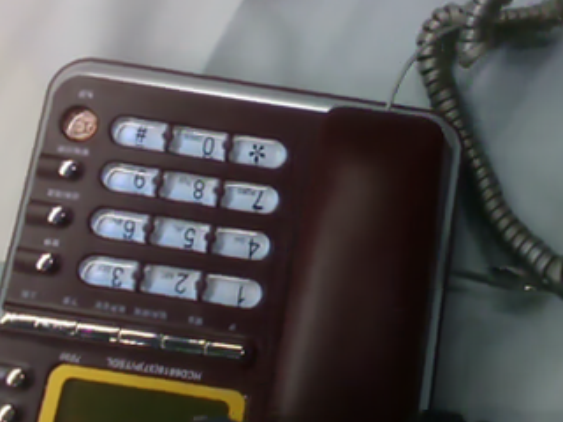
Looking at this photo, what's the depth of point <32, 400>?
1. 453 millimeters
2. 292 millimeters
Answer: 2
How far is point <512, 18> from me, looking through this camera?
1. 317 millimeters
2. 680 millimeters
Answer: 1
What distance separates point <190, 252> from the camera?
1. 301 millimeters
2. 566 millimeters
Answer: 1
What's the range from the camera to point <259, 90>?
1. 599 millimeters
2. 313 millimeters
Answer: 2
